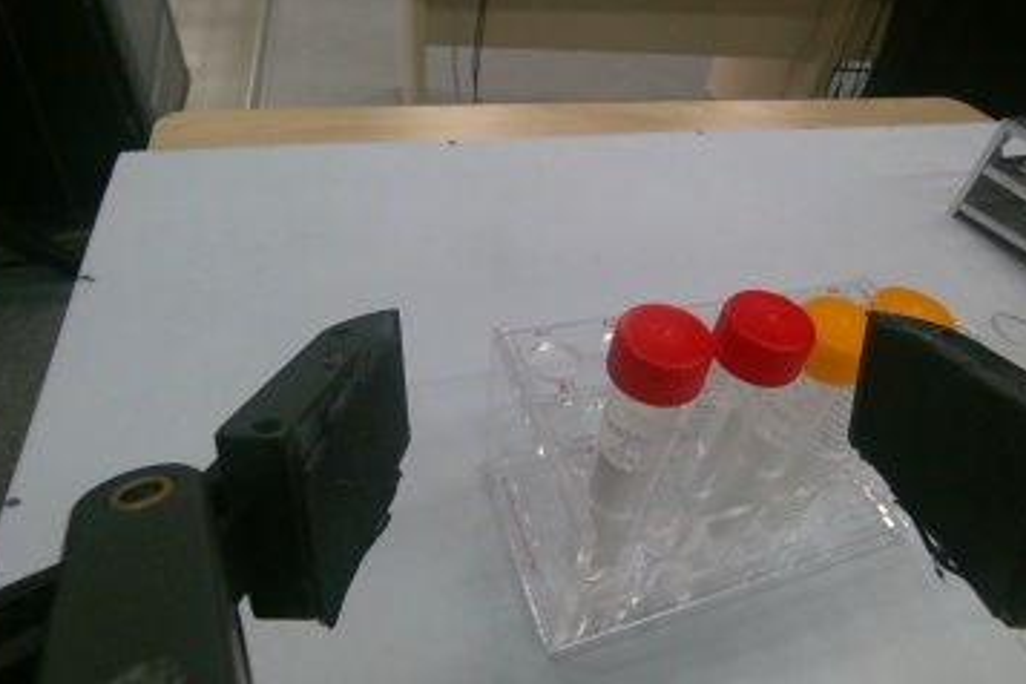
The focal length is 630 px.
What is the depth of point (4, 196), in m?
1.203
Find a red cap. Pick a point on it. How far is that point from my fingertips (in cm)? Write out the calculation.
Where the fingertips would meet: at (621, 350), depth ≈ 11.2 cm
Red cap: at (662, 352), depth ≈ 12.4 cm
Ahead = object depth − fingertip depth = 12.4 − 11.2 = 1.2 cm
Right of the fingertips ≈ 0.9 cm
Down from the fingertips ≈ 0.0 cm
Straight-line distance = √(ahead² + right² + down²) = √(1.2² + 0.9² + 0.0²) = 1.5 cm
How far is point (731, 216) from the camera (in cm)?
41.2
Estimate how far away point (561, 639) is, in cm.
20.1
